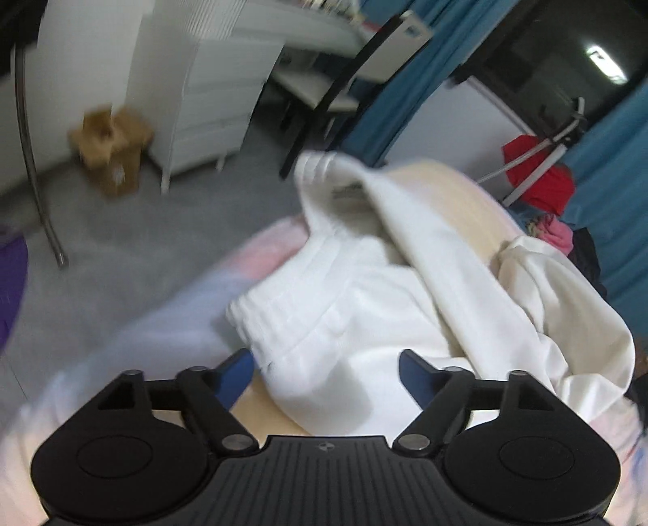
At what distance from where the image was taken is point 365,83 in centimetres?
152.1

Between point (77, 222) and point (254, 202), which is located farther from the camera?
point (254, 202)

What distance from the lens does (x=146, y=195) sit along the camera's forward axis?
102.4cm

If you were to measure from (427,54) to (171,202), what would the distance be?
156.9 cm

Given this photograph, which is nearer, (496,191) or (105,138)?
(105,138)

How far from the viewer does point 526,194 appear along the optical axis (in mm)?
1204

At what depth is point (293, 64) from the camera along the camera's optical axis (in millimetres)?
1477

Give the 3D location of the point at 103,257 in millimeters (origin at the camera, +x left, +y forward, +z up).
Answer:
(761, 828, 93)

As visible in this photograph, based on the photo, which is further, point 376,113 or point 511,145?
point 376,113

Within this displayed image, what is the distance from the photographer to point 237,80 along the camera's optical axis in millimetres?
848

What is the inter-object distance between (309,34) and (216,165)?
0.724 metres

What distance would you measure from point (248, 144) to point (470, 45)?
4.498ft

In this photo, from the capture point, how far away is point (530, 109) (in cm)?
126.0

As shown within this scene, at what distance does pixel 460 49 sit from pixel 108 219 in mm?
1893

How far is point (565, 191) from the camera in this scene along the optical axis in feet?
3.488

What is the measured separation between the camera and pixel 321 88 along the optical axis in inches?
49.98

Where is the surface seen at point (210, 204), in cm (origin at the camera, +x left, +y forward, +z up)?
(47.5, 114.8, 32.6)

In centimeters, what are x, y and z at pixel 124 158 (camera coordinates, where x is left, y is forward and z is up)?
(71.9, 83.3, 44.7)

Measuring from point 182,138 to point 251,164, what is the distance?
0.529 meters

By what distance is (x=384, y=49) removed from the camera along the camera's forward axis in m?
0.933

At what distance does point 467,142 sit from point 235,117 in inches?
52.78
